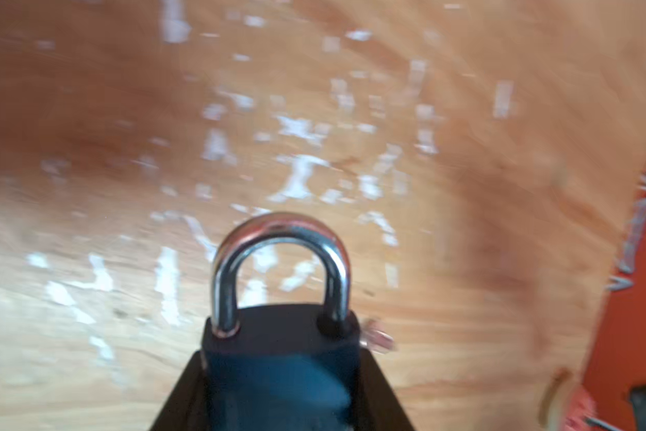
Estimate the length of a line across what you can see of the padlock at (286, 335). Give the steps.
True span ≈ 3.7 cm
Opposite edges: (203, 335), (360, 335)
Span in pixels = 360 - 203 = 157 px
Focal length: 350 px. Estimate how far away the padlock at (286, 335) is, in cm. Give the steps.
Depth = focal length · true span / span in pixels = 350 · 3.7 / 157 = 8.2 cm
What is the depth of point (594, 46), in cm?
33.9
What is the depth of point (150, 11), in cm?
14.2
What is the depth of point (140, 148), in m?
0.149
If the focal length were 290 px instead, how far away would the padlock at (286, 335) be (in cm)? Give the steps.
Depth = focal length · true span / span in pixels = 290 · 3.7 / 157 = 6.8 cm
